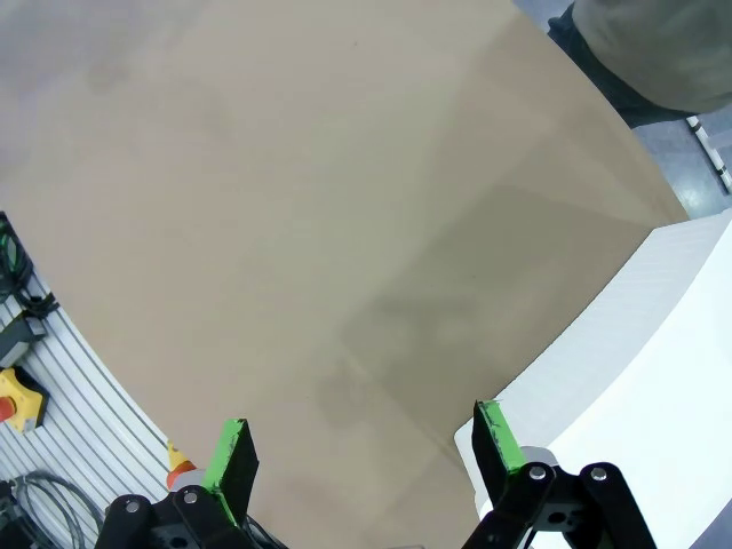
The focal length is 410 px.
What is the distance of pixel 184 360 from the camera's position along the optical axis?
36.6 cm

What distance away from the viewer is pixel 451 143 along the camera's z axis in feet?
1.201

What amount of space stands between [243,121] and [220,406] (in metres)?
0.273

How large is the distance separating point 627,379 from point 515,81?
0.987 feet

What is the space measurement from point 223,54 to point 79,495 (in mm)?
674

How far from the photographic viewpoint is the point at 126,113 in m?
0.359

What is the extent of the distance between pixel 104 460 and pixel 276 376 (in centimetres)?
38.1

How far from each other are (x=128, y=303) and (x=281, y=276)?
0.163m

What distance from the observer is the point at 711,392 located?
0.976ft

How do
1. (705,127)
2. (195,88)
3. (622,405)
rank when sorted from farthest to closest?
(705,127)
(195,88)
(622,405)

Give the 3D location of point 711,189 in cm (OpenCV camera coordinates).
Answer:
(139.4, -38.1, 121.9)

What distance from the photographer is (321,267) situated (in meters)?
0.367

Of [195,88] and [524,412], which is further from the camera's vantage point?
[195,88]

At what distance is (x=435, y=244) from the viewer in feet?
1.208

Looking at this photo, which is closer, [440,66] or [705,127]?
[440,66]

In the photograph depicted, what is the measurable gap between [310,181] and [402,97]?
119mm

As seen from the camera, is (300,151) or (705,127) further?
(705,127)

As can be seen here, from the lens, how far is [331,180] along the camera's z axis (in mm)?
365

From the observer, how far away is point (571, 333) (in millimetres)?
355

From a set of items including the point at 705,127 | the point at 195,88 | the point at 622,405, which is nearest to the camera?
the point at 622,405

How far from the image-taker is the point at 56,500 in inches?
19.28

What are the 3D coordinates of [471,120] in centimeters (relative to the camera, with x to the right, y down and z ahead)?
(10.0, -15.6, 36.6)

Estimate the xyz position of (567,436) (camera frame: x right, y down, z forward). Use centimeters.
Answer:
(12.7, 9.7, 22.9)
